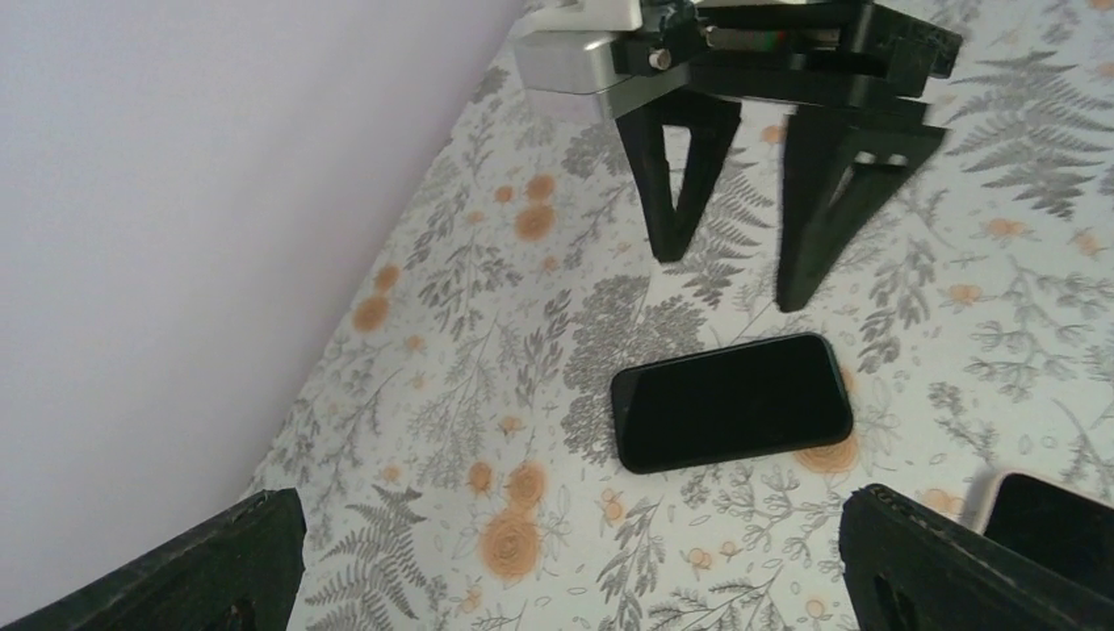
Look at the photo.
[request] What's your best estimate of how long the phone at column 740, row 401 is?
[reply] 152 mm
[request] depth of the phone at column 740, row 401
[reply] 384 mm
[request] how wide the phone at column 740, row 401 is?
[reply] 77 mm
